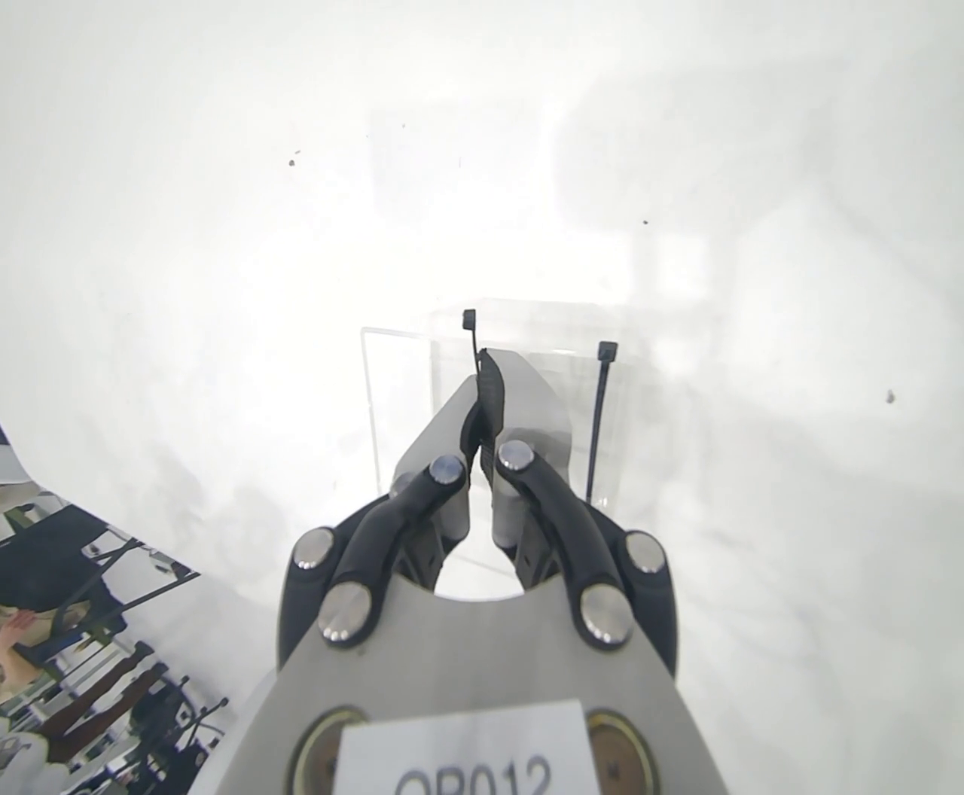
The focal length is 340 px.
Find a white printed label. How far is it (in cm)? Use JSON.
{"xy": [462, 746], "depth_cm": 4.7}
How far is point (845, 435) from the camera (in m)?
0.112
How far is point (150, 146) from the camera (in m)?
0.179
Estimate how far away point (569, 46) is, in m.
0.104
